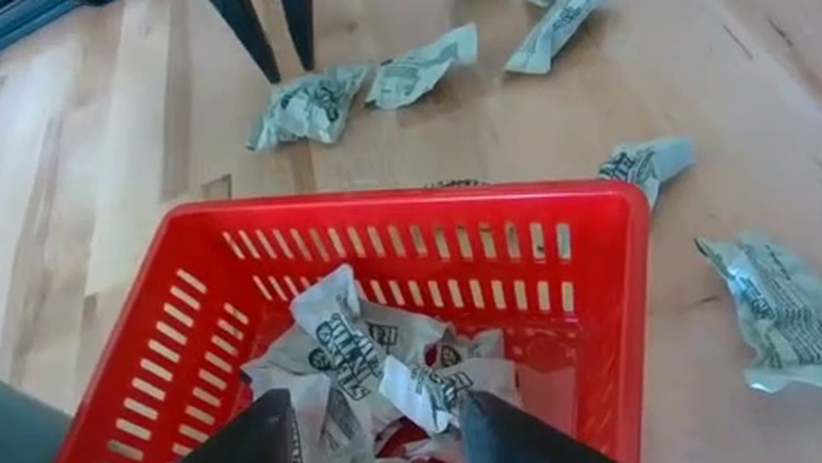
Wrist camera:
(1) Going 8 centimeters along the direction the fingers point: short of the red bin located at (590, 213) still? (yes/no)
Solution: No
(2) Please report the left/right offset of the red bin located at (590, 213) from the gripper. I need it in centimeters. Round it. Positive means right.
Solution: +6
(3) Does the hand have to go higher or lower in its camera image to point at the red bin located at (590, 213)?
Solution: up
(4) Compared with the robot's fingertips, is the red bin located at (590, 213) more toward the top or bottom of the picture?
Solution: Top
